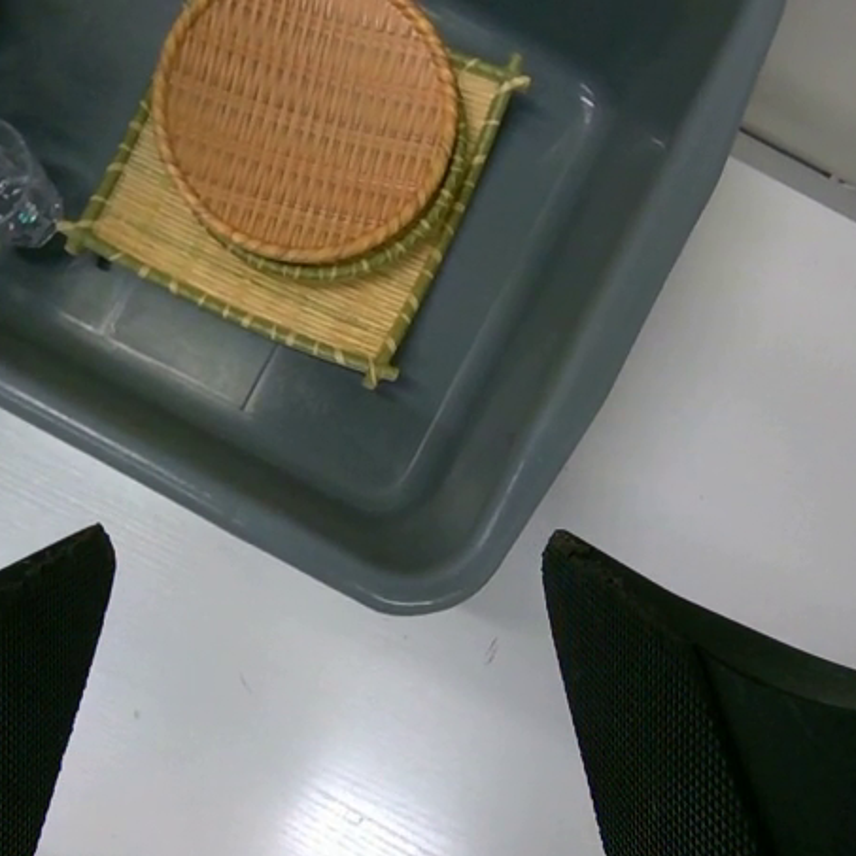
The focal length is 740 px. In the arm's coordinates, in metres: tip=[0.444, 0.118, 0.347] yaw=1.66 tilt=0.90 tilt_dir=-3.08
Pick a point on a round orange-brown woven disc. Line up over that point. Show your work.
Round orange-brown woven disc: at (307, 114)
Spot straight below the gripper: (332, 493)
Error right in the image: about -0.017 m
Error up in the image: about 0.227 m
Image right, in the arm's axes = (cos(yaw), sin(yaw)) = (cos(1.66), sin(1.66)) = (-0.089, 0.996)
Image up, in the arm's axes = (-sin(yaw), cos(yaw)) = (-0.996, -0.089)
Move = error right * image right + error up * image up = -0.017 * (-0.089, 0.996) + 0.227 * (-0.996, -0.089) = (-0.225, -0.037) m
Goal = tip + move = (0.444, 0.118) + (-0.225, -0.037) = (0.219, 0.081) m
Length of the move = sqrt((-0.225)^2 + (-0.037)^2) = 0.228 m
Lined up before the move (within 0.02 m)? 0.228 >= 0.02, so no
